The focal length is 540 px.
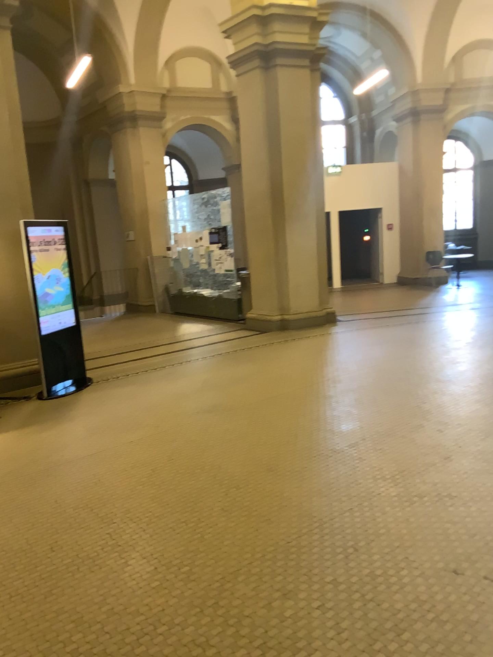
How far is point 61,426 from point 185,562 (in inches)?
97.4

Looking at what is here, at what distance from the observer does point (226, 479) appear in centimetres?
344

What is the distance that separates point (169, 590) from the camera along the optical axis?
2.38 meters

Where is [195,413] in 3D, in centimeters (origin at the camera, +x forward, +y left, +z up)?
(478, 44, -81)

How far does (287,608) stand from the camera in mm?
2221

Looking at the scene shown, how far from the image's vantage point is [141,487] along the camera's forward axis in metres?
3.40

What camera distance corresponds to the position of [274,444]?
3.97 m

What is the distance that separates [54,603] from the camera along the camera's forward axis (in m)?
2.36

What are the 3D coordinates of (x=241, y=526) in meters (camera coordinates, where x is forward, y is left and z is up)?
(2.87, 0.02, -1.08)

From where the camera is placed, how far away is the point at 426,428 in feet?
13.1

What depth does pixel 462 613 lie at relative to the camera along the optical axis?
2.13 metres

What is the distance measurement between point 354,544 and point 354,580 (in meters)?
0.27

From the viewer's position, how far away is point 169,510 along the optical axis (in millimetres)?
3084

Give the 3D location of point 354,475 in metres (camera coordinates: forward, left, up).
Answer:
(3.37, -0.68, -0.95)

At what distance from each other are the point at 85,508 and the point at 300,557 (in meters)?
1.36
